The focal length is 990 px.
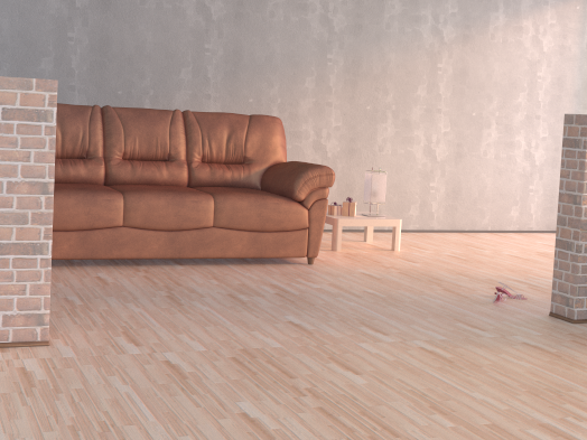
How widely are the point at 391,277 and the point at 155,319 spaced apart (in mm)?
1991

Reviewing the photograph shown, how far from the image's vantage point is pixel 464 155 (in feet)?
28.9

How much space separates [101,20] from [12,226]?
12.9 ft

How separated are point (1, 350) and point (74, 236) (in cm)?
206

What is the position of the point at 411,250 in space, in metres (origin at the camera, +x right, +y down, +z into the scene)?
(0.90, 0.23, 7.51)

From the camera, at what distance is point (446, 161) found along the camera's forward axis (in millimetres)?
8763

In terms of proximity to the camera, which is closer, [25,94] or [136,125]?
[25,94]

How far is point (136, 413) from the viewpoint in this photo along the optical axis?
321 cm

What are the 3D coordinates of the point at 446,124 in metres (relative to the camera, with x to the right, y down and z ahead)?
(1.35, -0.84, 8.71)

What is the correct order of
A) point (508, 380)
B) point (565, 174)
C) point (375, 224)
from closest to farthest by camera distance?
point (508, 380)
point (565, 174)
point (375, 224)

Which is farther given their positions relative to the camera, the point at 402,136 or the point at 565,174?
the point at 402,136

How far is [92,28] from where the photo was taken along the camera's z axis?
7.54m

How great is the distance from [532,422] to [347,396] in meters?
0.64

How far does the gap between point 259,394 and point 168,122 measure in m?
3.67

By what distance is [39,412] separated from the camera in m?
3.18

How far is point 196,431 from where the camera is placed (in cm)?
305

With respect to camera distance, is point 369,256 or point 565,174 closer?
point 565,174

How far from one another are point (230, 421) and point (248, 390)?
37 cm

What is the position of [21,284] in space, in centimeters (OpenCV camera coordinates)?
(-106, 25, 398)

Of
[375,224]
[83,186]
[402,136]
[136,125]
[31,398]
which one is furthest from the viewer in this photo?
[402,136]

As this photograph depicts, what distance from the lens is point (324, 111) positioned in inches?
326

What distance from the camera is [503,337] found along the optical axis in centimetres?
457

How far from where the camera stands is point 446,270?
6565mm
